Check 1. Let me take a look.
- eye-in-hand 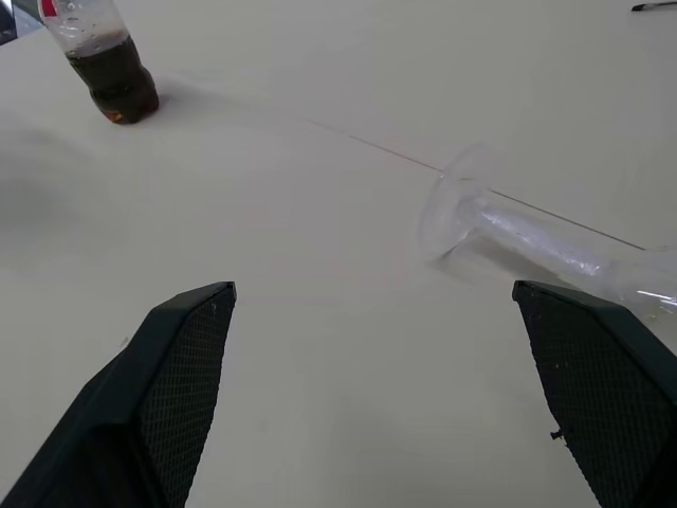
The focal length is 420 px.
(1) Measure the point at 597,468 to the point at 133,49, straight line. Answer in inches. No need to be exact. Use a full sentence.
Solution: The direct distance between the point at 597,468 and the point at 133,49 works out to 18 inches.
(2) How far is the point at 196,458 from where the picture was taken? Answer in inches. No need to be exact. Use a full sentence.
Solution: Measured from the camera, the point at 196,458 is 3 inches away.
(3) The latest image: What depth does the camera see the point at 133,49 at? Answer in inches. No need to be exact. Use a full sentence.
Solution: The photo places the point at 133,49 at a depth of 15 inches.
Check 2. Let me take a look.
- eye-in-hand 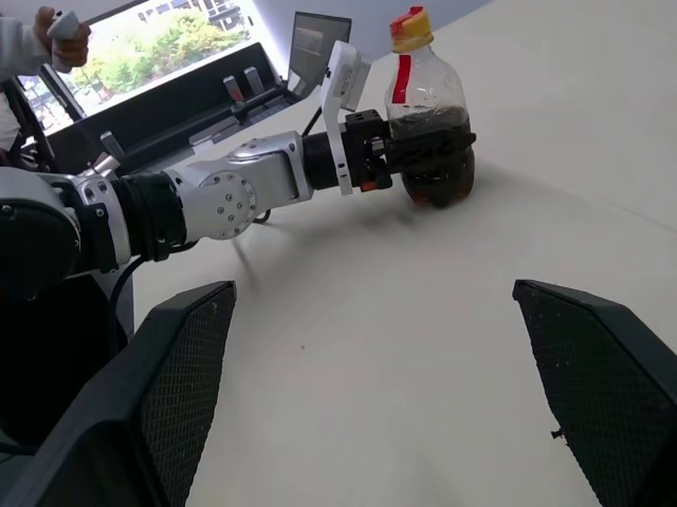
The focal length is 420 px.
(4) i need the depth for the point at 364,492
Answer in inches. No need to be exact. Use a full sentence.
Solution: The camera sees the point at 364,492 at a depth of 8 inches.
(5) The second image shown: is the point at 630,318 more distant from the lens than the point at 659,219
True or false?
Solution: False
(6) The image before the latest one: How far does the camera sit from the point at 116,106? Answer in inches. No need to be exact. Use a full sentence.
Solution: By my estimate, the point at 116,106 is 16 inches from the camera.
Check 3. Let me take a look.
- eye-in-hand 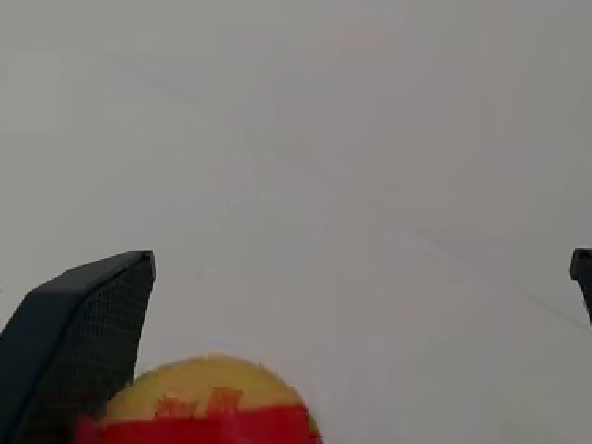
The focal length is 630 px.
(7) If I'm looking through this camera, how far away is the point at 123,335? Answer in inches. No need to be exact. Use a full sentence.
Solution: The point at 123,335 has a depth from the camera of 3 inches.
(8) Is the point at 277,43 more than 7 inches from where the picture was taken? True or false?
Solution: True
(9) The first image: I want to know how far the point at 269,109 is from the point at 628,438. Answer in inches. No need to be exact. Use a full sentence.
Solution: A straight line from the point at 269,109 to the point at 628,438 would be 15 inches long.
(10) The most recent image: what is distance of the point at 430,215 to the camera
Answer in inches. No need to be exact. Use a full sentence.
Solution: The camera depth at the point at 430,215 is 12 inches.
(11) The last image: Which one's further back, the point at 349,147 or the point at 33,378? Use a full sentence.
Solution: Between the point at 349,147 and the point at 33,378, the more distant from the lens is the point at 349,147.
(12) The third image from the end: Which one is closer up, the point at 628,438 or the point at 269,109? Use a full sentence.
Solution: Looking at the point at 628,438 and the point at 269,109, what sits nearer the lens is the point at 628,438.
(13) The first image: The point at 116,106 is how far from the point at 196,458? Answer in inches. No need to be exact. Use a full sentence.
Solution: The segment joining the point at 196,458 and the point at 116,106 has a length of 16 inches.
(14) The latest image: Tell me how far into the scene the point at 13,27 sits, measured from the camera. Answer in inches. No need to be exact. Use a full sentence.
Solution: The point at 13,27 has a depth from the camera of 19 inches.
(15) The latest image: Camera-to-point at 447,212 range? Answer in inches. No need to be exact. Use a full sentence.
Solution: The z-distance from the camera to the point at 447,212 is 12 inches.
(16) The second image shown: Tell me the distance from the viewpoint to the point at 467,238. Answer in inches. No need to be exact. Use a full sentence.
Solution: The photo places the point at 467,238 at a depth of 13 inches.
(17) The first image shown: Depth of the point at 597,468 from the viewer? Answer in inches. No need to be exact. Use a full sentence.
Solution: By my estimate, the point at 597,468 is 3 inches from the camera.
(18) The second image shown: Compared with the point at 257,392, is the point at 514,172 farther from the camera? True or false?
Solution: True
